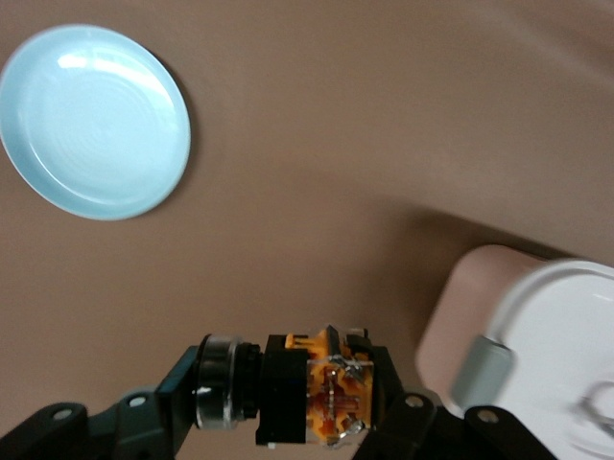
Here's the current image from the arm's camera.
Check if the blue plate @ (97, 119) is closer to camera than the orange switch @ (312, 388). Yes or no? No.
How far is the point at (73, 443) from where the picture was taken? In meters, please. 0.099 m.
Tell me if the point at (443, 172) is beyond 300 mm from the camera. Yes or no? Yes.
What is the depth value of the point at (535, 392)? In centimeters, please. 31.7 cm.
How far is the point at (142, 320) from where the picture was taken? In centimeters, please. 44.2 cm.
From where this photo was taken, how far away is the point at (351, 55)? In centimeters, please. 38.1 cm.
